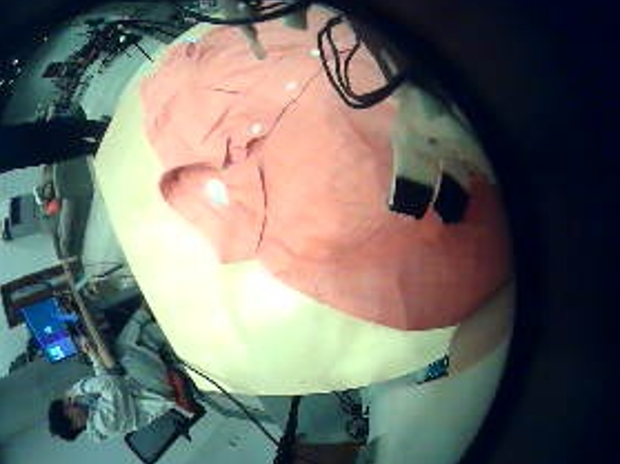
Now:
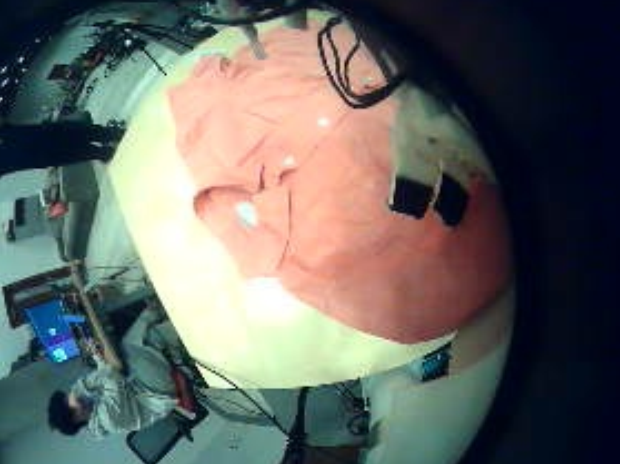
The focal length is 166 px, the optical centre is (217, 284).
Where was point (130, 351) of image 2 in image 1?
[124, 351]
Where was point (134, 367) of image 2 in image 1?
[129, 366]
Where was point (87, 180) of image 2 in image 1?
[83, 176]
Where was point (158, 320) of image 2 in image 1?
[150, 319]
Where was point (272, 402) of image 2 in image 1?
[267, 404]
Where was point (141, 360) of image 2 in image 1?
[135, 360]
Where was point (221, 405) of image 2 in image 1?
[220, 402]
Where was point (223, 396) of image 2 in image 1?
[221, 393]
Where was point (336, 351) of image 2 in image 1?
[333, 359]
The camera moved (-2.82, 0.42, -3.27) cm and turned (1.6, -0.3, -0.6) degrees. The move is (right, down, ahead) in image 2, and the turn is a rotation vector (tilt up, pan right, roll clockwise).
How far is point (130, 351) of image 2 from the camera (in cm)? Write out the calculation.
Match in image 1: (124, 351)
Lens distortion: too large to triangulate
Estimated depth ≈ 94.2 cm
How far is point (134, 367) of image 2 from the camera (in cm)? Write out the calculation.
Match in image 1: (129, 366)
Lens distortion: too large to triangulate
Estimated depth ≈ 93.4 cm
